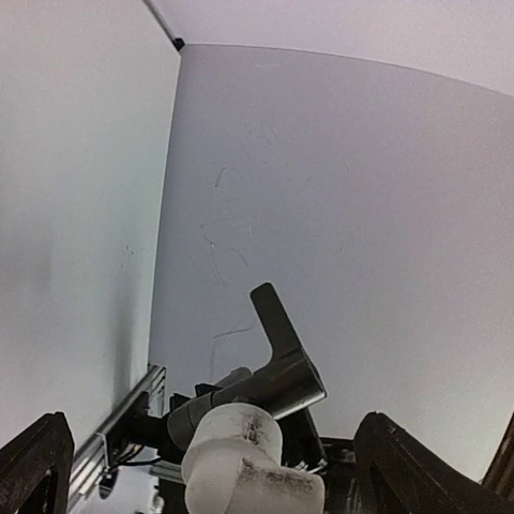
What 3D move, in the hand's own frame, puts the fingertips on the white fitting?
To get to the white fitting: 0.2 in right, 1.0 in down and 0.1 in forward.
